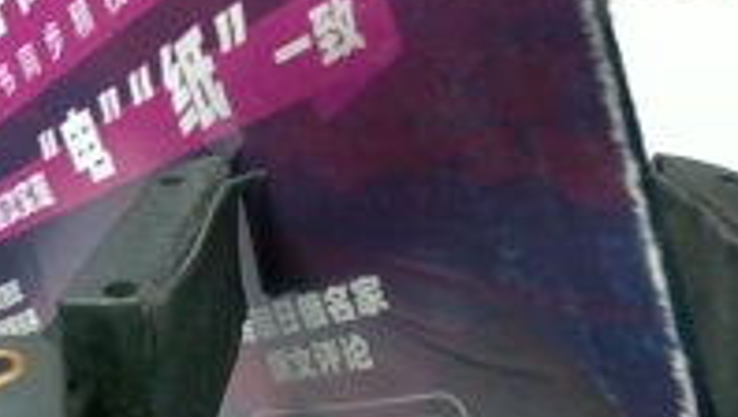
pixel (728, 392) or pixel (728, 1) farther away: pixel (728, 1)
camera depth of pixel (665, 24): 51.6 cm
distance pixel (728, 392) to pixel (177, 139): 8.3 cm
